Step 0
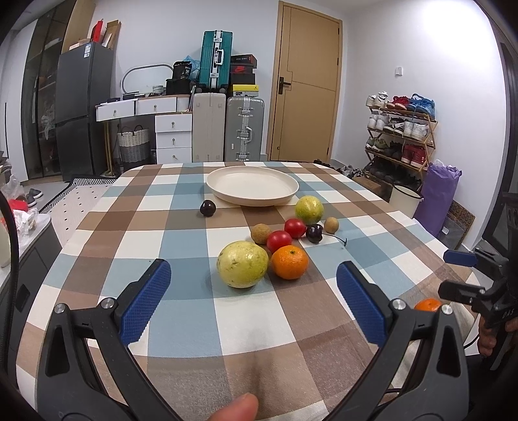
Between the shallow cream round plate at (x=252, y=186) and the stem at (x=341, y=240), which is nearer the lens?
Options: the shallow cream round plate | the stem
the stem
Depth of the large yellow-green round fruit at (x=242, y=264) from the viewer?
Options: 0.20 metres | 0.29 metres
0.20 metres
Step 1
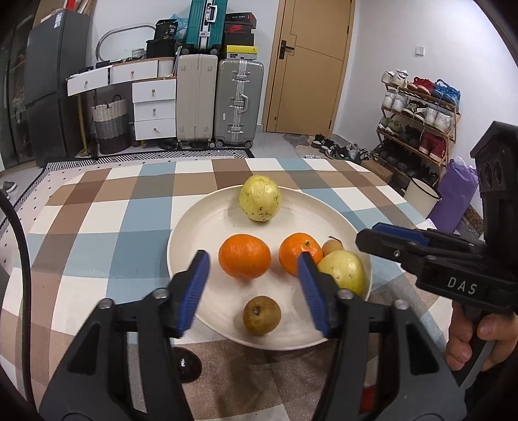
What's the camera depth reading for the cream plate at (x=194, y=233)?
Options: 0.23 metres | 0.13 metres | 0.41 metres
0.23 metres
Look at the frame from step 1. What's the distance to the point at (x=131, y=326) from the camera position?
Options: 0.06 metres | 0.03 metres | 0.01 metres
0.06 metres
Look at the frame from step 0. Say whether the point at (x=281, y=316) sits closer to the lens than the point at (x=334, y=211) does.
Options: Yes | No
Yes
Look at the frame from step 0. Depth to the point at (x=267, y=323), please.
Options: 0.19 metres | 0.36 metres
0.19 metres
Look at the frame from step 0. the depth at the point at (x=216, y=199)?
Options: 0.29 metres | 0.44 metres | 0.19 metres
0.44 metres
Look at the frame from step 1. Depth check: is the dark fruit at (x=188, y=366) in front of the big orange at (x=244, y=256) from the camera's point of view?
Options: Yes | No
Yes
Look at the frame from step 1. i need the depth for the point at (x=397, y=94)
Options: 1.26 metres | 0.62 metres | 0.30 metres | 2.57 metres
1.26 metres
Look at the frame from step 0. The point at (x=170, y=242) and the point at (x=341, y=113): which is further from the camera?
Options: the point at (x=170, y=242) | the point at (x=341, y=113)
the point at (x=341, y=113)
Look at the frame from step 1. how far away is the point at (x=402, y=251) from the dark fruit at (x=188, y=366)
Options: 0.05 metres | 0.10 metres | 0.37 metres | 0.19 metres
0.19 metres
